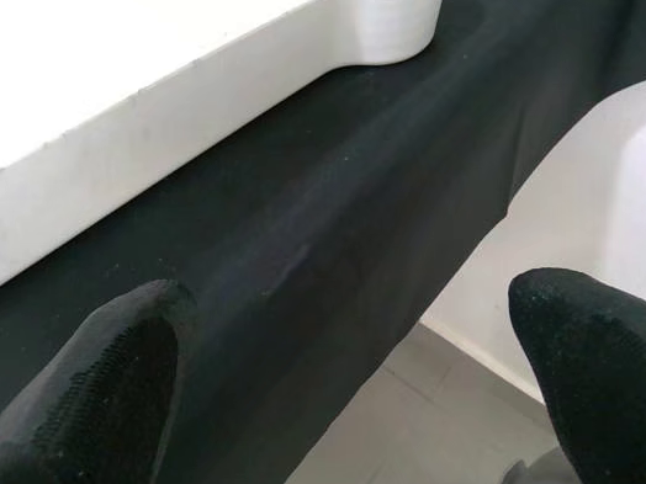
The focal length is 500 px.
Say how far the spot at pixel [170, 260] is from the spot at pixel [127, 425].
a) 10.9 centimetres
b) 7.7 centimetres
a)

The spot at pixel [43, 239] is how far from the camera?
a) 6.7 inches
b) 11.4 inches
a)

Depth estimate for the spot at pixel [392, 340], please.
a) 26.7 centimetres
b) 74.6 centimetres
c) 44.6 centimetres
a)

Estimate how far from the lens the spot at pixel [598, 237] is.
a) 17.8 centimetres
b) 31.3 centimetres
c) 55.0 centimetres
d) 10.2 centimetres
c)

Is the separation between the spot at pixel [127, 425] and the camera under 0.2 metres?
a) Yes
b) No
a)

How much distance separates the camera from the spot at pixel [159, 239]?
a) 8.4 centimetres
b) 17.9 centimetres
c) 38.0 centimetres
b)

